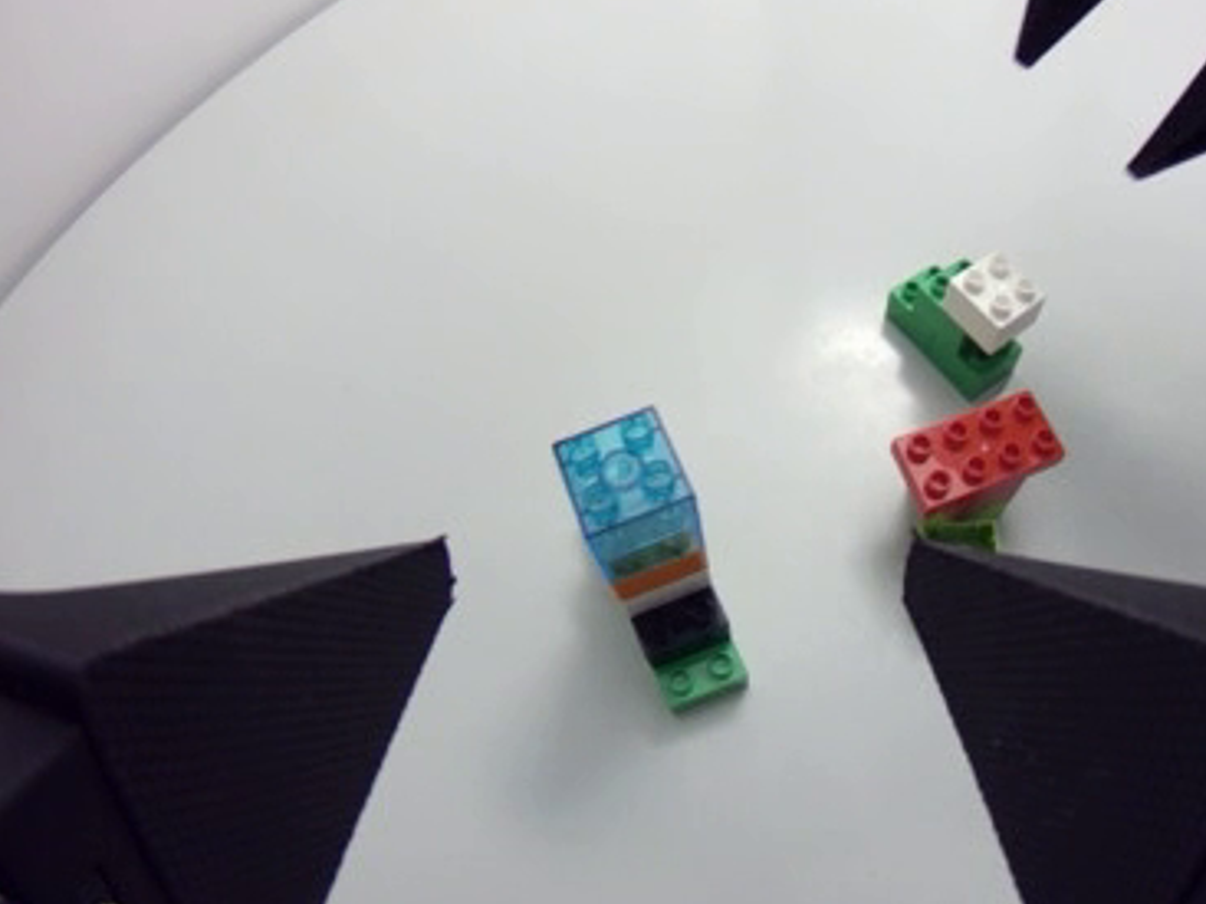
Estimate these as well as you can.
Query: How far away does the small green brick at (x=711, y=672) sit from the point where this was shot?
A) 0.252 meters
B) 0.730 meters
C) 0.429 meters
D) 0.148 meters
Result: A)
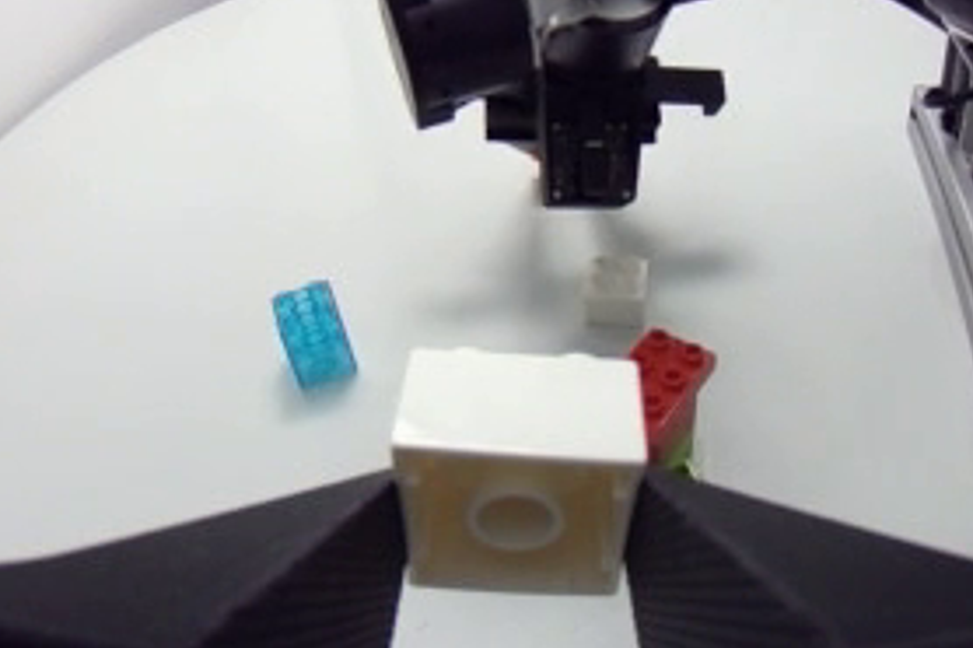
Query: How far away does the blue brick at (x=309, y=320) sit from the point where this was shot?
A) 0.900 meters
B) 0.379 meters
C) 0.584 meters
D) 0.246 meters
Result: B)
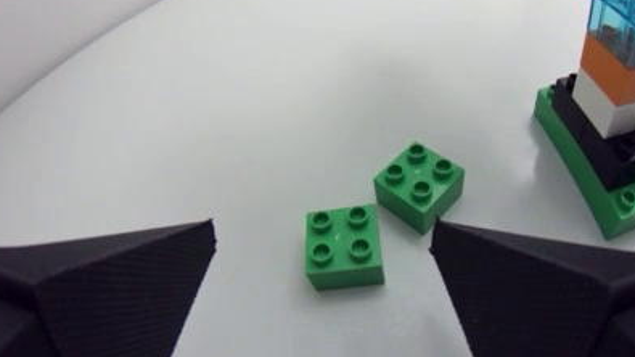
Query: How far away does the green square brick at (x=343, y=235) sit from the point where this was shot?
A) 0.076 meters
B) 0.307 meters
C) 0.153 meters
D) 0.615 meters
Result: C)
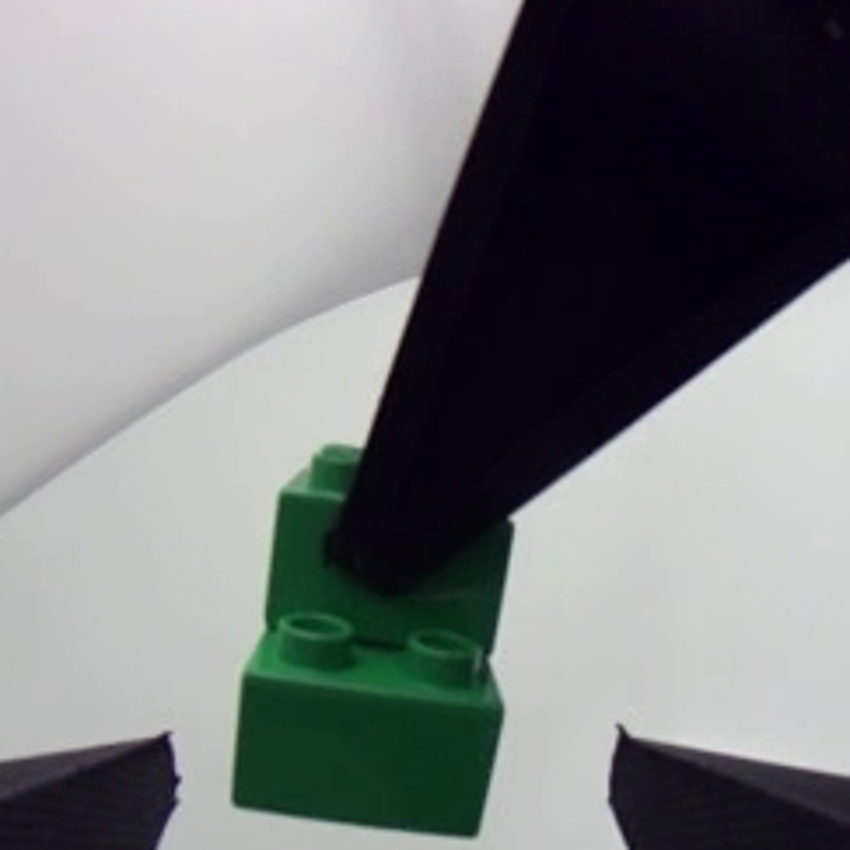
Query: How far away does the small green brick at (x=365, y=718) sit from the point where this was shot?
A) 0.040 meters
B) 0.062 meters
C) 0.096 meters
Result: C)
